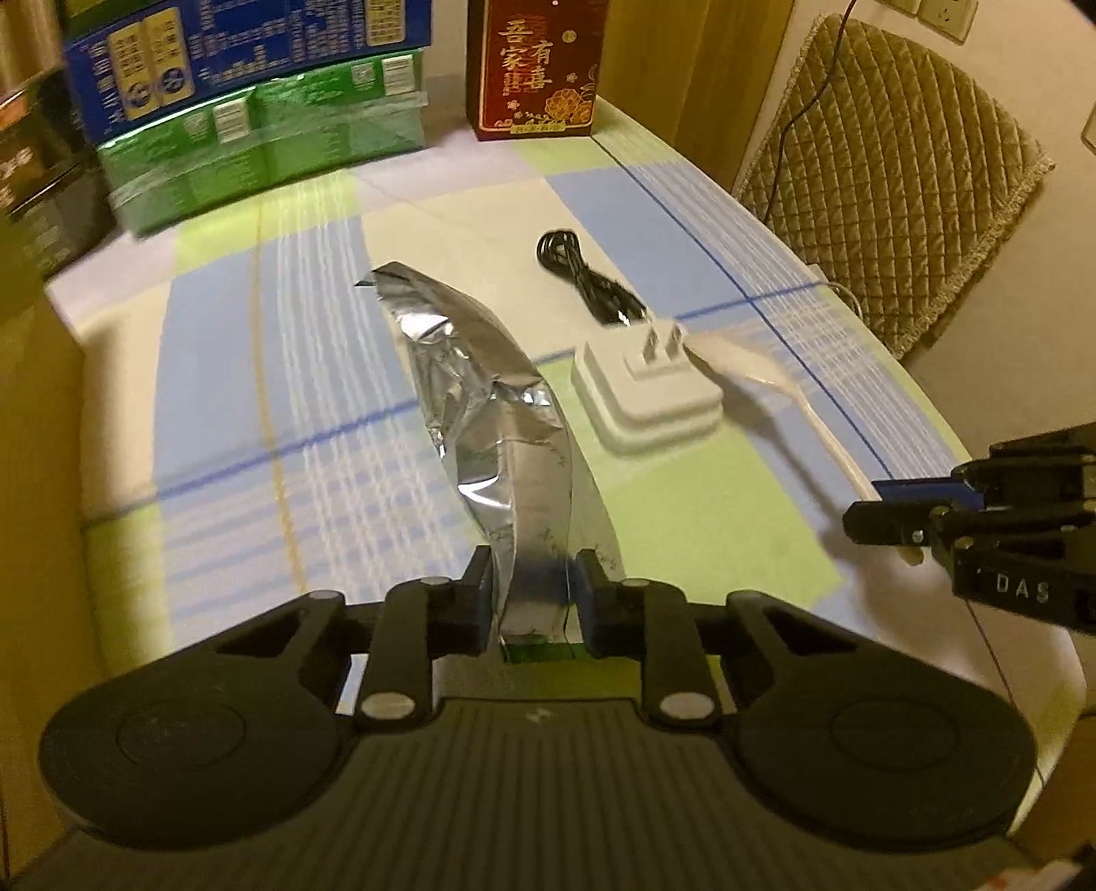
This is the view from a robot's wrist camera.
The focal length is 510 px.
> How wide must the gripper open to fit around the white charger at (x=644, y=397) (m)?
About 0.057 metres
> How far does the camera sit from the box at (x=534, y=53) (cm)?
About 31.5 centimetres
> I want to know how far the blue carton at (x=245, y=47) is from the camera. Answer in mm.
About 229 millimetres
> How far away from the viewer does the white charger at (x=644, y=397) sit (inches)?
About 8.7 inches
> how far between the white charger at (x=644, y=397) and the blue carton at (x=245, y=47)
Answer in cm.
About 35.3 centimetres
